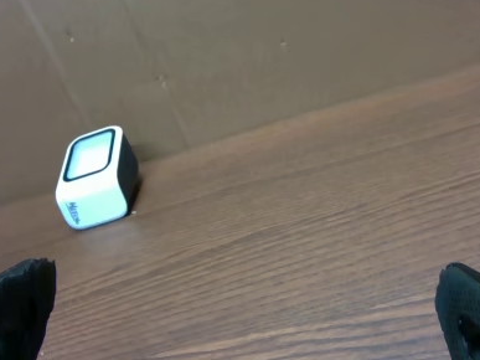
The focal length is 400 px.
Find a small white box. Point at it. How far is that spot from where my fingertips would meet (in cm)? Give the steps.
Where the fingertips would meet: at (246, 283), depth ≈ 9.5 cm
Small white box: at (97, 181), depth ≈ 51.1 cm
Forward = object depth − fingertip depth = 51.1 − 9.5 = 41.6 cm
Right of the fingertips ≈ -19.0 cm
Down from the fingertips ≈ 2.5 cm
Total distance = √(forward² + right² + down²) = √(41.6² + (-19.0)² + 2.5²) = 45.8 cm
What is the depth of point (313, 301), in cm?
31.2
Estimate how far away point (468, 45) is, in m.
0.578
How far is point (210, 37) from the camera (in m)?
0.582
